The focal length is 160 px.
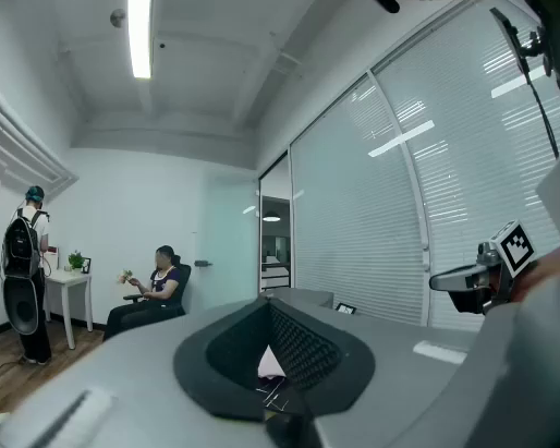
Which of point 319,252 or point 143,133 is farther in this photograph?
point 143,133

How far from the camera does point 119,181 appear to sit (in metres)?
1.668

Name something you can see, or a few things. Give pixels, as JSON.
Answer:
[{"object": "pink garment", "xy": [270, 363]}]

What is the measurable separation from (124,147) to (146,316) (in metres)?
2.434

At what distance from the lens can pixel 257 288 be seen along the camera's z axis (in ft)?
7.989

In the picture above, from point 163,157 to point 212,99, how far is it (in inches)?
50.89

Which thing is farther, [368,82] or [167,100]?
[167,100]

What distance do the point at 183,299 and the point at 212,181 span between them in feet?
5.782

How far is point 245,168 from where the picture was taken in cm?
263.1

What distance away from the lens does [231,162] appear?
2595 mm

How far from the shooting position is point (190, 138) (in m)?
2.310

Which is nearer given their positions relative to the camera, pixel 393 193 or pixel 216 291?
pixel 393 193

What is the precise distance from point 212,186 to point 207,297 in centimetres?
161.6

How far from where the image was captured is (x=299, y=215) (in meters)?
1.638

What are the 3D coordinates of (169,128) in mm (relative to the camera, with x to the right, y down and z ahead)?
(-1822, -1611, 2155)

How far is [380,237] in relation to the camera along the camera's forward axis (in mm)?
910

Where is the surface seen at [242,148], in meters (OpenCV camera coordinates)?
(-0.666, -1.365, 2.761)

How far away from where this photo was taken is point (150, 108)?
71.50 inches
